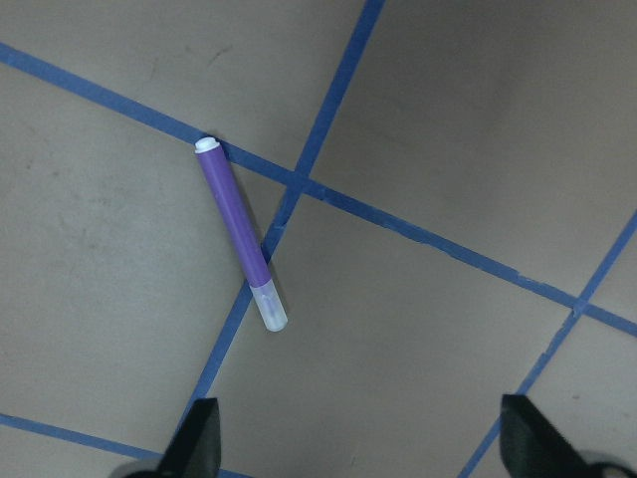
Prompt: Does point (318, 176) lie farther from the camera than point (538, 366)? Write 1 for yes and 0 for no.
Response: 0

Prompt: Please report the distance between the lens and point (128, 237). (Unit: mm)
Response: Estimated at 292 mm.

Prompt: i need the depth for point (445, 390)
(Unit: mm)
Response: About 368 mm.

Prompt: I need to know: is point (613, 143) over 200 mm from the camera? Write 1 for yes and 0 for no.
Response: 1

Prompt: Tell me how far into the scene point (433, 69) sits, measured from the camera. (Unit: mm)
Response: Looks like 281 mm.

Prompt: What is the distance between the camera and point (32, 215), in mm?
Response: 280 mm, roughly.

